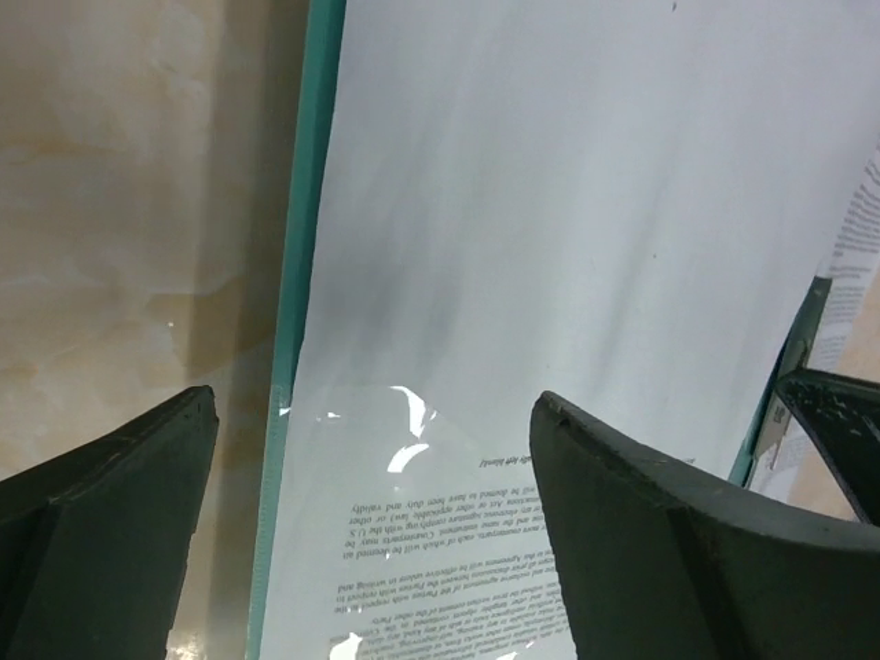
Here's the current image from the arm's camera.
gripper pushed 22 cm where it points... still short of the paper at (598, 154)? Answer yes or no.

No.

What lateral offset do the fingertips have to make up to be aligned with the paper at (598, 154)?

Right: 3.4 in.

